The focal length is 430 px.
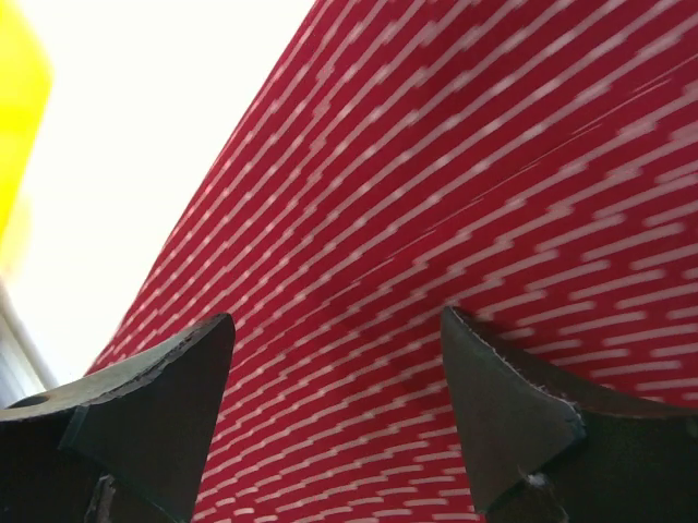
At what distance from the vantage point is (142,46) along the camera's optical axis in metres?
0.216

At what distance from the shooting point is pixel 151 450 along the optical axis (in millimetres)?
89

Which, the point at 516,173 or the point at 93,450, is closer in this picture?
the point at 93,450

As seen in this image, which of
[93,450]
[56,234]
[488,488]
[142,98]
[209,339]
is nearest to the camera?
[93,450]

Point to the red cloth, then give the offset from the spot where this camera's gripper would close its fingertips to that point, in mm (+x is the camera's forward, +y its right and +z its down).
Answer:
(436, 173), offset (-14, 32, -48)

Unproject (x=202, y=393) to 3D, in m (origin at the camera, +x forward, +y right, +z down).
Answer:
(0.120, -0.042, 0.036)

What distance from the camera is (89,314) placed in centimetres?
30.6

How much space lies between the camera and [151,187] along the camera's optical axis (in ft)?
0.780

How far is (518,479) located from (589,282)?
6.6 cm

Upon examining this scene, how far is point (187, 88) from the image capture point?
206mm

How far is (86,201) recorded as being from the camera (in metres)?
0.277

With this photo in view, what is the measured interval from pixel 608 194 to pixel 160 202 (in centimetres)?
21.2

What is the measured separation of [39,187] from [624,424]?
0.364 m

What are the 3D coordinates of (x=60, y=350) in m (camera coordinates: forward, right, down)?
(0.343, -0.234, 0.069)

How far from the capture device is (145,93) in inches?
8.71

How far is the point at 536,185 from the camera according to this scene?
122mm

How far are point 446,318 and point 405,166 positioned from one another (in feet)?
0.167

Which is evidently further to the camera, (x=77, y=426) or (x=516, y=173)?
(x=516, y=173)
